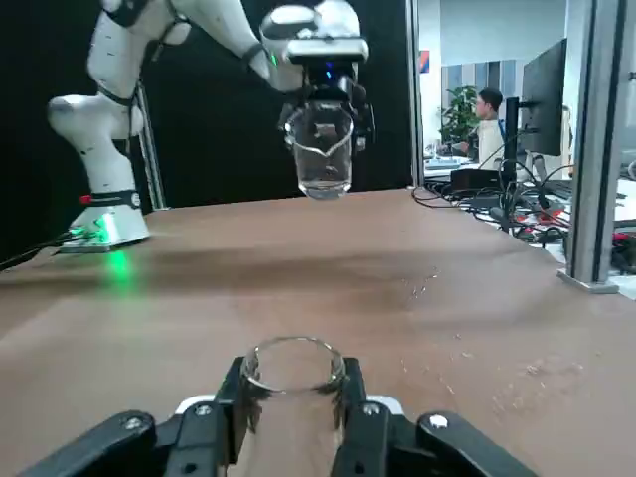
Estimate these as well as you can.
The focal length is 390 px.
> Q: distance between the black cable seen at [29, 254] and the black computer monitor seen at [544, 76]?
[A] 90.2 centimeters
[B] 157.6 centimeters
B
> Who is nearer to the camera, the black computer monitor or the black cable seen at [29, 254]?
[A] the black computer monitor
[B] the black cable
B
